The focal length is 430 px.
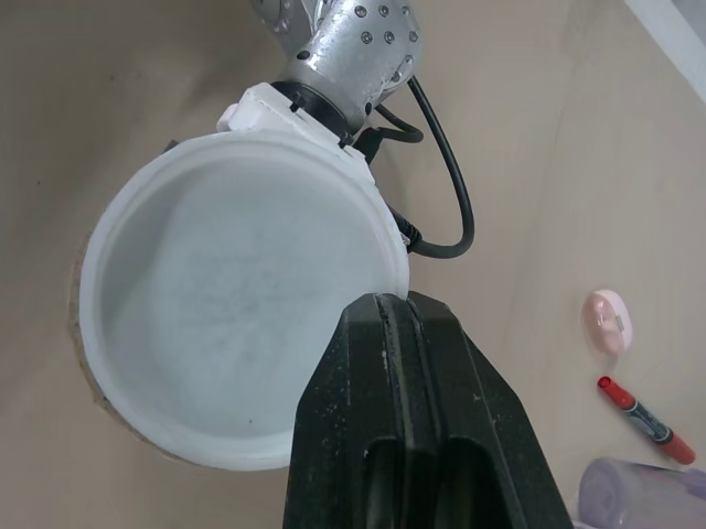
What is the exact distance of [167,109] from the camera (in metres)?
0.23

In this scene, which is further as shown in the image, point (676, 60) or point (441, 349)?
point (676, 60)

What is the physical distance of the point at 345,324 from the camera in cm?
7.4

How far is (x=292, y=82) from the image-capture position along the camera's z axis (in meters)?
0.18

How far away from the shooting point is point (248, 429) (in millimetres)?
100

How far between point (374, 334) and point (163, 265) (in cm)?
5.5

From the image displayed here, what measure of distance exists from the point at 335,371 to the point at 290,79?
15.5 cm

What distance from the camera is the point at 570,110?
41.6 cm

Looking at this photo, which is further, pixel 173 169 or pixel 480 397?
pixel 173 169

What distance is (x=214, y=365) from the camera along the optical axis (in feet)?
0.34

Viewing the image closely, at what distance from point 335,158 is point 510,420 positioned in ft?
0.21

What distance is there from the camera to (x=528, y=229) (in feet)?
1.17

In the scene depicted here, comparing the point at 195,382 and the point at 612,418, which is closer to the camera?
the point at 195,382

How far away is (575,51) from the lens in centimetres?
43.7

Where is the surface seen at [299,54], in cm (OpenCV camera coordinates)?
(-2.4, -9.2, 18.9)

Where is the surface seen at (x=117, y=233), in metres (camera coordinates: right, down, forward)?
(-0.048, -0.006, 0.086)

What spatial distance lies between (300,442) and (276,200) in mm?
60

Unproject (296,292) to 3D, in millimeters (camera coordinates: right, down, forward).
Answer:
(-15, 7, 109)

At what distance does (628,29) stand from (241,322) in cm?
60.3

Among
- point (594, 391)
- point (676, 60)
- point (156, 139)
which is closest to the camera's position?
point (156, 139)

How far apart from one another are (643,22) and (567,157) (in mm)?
283

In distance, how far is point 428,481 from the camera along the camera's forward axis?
0.06 m

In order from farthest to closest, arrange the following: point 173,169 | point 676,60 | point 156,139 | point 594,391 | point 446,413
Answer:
point 676,60, point 594,391, point 156,139, point 173,169, point 446,413
